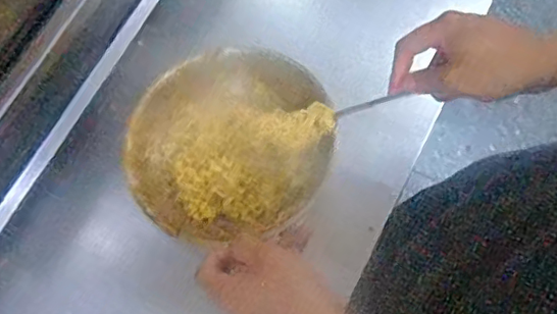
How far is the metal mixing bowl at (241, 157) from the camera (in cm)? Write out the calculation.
Endpoints: (124, 145), (334, 145)
True span ≈ 19.6 cm
Span in the image = 334 - 124 = 210 px
Focal length ≈ 570 px
Distance = focal length · true span / span in the image = 570 · 19.6 / 210 = 53.2 cm
